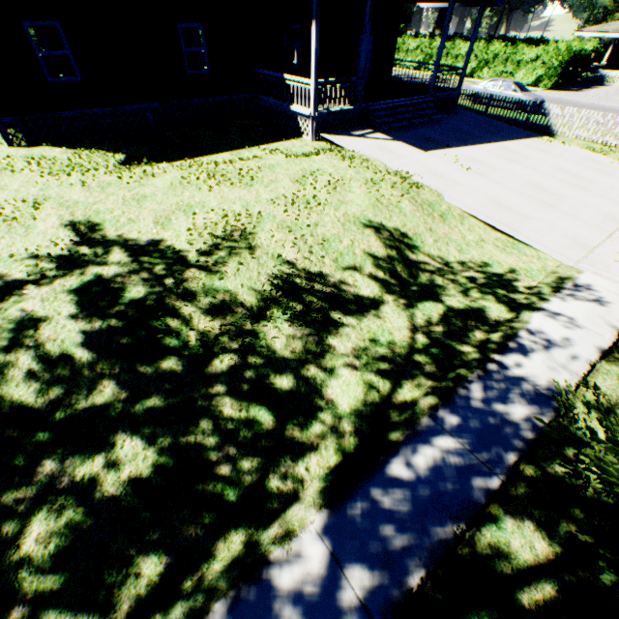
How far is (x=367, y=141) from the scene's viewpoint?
41.3ft

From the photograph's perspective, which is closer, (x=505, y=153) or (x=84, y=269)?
(x=84, y=269)

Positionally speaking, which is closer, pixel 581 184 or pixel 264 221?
pixel 264 221

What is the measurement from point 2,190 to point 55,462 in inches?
334

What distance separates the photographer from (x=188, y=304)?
18.9ft

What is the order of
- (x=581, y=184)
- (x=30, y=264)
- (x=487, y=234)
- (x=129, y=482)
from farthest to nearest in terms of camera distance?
(x=581, y=184) → (x=487, y=234) → (x=30, y=264) → (x=129, y=482)

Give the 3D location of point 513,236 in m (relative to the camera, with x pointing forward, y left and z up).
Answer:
(8.73, -5.74, 2.06)

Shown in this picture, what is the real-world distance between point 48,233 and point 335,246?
644 centimetres

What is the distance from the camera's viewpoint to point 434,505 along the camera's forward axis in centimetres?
375

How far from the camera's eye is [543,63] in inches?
1093

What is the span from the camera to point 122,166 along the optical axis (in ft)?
33.1

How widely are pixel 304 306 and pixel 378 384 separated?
2.05 meters

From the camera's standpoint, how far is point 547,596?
125 inches

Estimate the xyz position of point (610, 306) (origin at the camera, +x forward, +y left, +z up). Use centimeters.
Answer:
(650, -632, 7)

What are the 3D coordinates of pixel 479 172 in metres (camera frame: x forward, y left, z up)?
(11.28, -6.19, 4.99)

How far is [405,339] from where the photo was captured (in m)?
5.82

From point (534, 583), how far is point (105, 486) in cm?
498

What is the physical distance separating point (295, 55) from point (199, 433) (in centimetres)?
3026

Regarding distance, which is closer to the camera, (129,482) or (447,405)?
(129,482)

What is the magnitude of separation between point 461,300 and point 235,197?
623cm

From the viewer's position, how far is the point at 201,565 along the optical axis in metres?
3.38

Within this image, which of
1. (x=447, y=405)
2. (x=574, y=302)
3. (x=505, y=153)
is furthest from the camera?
(x=505, y=153)

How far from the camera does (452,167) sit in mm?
11398
